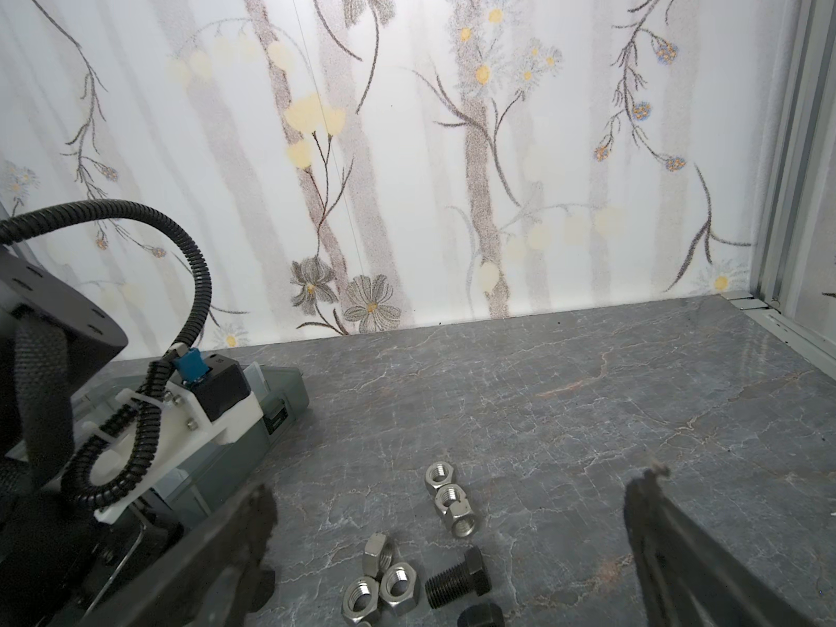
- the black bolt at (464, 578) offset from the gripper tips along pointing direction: 0.07 m
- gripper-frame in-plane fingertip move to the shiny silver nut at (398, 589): left by 0.03 m; down by 0.19 m
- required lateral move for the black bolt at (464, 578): right
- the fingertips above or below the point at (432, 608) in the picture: above
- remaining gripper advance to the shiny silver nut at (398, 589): 0.08 m
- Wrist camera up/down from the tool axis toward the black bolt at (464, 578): down
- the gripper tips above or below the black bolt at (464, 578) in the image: above
